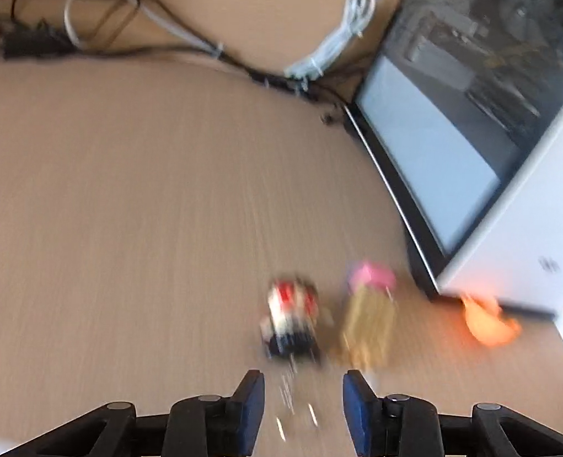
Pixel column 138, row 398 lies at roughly 21 cm from the camera.
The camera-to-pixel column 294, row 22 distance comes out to 52 cm.
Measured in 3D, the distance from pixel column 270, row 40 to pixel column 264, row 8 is 5 cm.
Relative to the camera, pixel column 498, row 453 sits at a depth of 6 cm.
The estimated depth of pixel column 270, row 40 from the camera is 54 cm.
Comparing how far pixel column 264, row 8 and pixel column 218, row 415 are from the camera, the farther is pixel column 264, row 8.
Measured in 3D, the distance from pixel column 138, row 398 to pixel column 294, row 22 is 51 cm.
